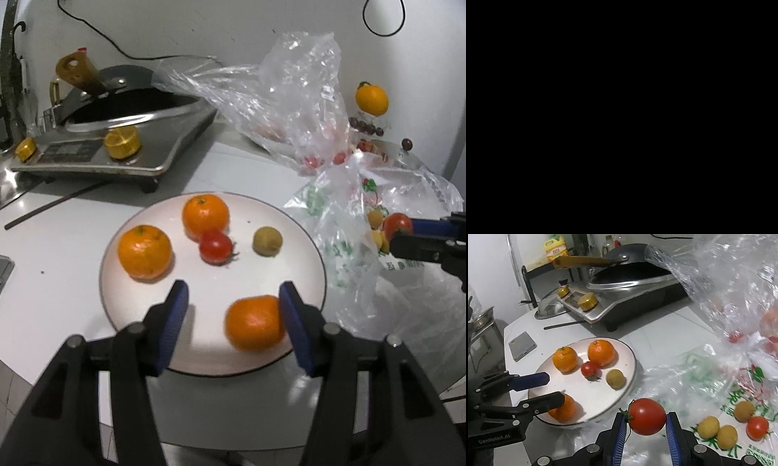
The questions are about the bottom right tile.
Question: Set the gripper width for the red tomato @ (648, 414): how wide is it (cm)? A rough figure will do. Leave out the unit.
Answer: 3

Question: How far away from the viewer does the plate @ (599, 396) sit (cm)? A rough figure will do. Leave out the unit.
Answer: 23

